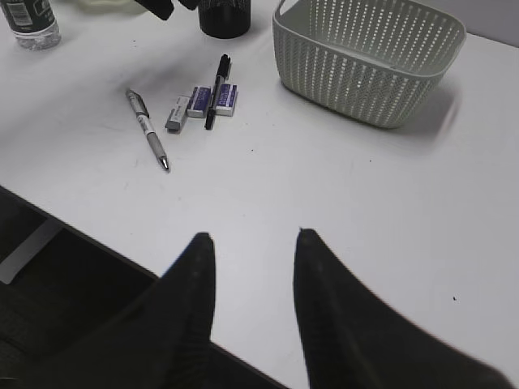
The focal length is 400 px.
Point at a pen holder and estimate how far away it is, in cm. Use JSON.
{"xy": [225, 18], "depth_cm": 55.9}
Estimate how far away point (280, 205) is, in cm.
40.1
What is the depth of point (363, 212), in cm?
39.9
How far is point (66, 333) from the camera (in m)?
1.04
